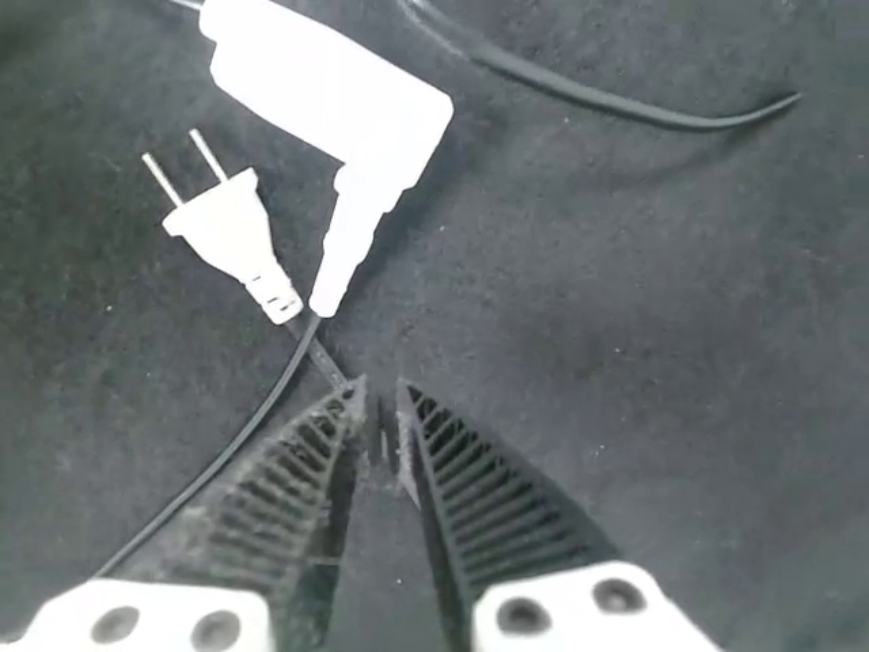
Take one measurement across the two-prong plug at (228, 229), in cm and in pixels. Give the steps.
True size ≈ 2.2 cm
Endpoints: (189, 244), (268, 215)
Apparent size = √((268 − 189)² + (244 − 215)²) = 84 px
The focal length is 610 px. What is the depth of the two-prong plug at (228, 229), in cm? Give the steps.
Depth = focal length × true size / apparent size = 610 × 2.2 / 84 = 16.0 cm
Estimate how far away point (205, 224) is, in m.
0.157
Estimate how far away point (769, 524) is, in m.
0.207
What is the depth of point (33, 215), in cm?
15.7
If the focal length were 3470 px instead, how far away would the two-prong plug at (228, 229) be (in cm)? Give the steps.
Depth = focal length × true size / apparent size = 3470 × 2.2 / 84 = 90.9 cm
